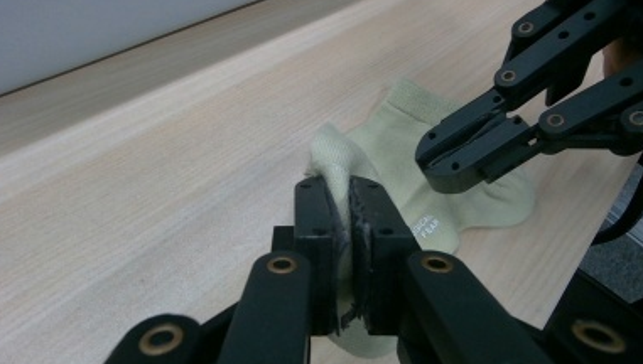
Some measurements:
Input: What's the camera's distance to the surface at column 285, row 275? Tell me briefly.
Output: Roughly 6.8 cm.
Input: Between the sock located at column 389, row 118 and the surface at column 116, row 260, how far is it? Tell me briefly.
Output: About 15.6 cm, straight-line.
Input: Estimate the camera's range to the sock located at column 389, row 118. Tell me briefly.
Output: About 21.5 cm.
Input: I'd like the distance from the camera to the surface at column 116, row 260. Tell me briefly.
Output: It's 14.2 cm away.
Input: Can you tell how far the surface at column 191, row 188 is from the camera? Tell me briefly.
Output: Roughly 16.5 cm.
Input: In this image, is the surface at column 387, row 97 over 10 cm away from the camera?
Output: Yes
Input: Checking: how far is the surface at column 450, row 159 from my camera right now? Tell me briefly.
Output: Its depth is about 14.4 cm.
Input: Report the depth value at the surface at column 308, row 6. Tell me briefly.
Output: Around 25.2 cm.
